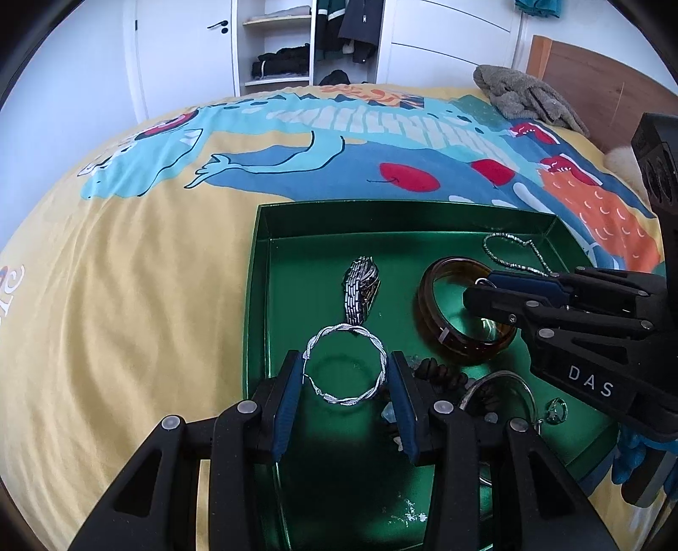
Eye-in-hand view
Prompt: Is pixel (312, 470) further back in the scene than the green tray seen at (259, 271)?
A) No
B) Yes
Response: A

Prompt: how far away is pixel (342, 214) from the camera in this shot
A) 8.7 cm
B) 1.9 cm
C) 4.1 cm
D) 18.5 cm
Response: D

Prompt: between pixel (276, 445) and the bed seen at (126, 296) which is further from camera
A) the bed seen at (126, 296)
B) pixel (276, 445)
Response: A

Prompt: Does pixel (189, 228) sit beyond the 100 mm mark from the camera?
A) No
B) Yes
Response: B

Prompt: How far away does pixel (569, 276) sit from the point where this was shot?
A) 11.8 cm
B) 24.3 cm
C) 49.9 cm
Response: A

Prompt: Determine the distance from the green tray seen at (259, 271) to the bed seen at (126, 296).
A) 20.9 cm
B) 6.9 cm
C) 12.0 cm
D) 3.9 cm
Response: C

